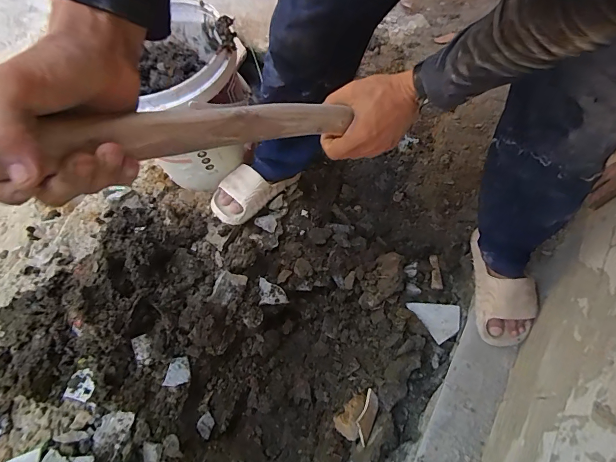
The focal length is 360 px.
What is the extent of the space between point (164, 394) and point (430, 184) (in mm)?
926

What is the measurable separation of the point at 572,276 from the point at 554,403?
291 mm

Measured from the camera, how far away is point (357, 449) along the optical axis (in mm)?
751

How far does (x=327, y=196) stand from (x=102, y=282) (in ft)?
2.12

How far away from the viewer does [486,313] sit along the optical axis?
81.3cm

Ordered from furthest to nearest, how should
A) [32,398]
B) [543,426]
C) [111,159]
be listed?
[32,398] → [543,426] → [111,159]

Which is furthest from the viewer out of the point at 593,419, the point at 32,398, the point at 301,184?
the point at 301,184

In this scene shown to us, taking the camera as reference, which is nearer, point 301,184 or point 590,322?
point 590,322

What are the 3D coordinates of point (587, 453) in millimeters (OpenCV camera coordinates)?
(376, 300, 486)

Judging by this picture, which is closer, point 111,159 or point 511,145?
point 111,159

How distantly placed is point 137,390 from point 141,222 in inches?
16.00

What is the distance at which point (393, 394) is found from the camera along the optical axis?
79.2cm

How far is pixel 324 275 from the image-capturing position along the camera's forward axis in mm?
952

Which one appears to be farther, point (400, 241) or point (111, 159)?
point (400, 241)

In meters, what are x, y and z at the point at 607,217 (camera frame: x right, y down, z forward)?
(0.622, -0.027, 0.750)

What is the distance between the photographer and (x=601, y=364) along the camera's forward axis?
0.55 meters

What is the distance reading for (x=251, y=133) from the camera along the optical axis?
0.35m

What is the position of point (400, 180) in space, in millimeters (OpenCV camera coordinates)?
(304, -168, 1188)

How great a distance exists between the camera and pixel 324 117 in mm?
425

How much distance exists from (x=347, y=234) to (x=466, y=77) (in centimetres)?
68.0

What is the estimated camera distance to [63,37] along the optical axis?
0.24 meters

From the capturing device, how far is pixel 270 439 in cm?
87.5

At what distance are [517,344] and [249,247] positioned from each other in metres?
0.65
